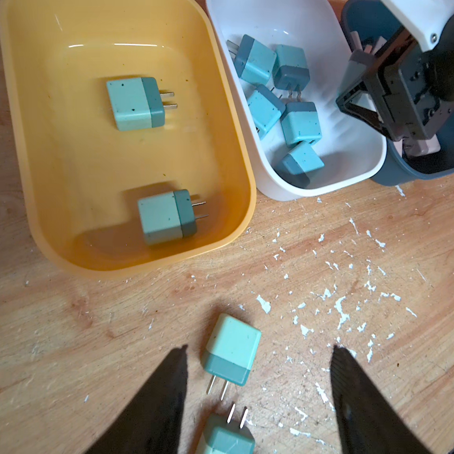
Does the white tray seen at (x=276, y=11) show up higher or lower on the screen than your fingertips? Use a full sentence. The white tray seen at (x=276, y=11) is higher in the camera image.
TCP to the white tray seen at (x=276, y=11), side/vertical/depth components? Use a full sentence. I can touch the white tray seen at (x=276, y=11) with my fingertips by moving 2.6 cm to the right, 14.5 cm up and 33.9 cm forward.
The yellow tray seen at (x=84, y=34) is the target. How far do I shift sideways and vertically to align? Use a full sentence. The gripper is lined up with the yellow tray seen at (x=84, y=34) once it moves 17.3 cm to the left and 11.5 cm up.
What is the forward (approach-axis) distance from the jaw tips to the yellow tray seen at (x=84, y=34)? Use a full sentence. Ignoring sideways offset, the yellow tray seen at (x=84, y=34) is ahead of the fingertips along the tool axis by 25.1 cm.
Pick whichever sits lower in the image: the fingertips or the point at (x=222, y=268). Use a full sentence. The fingertips are lower in the image.
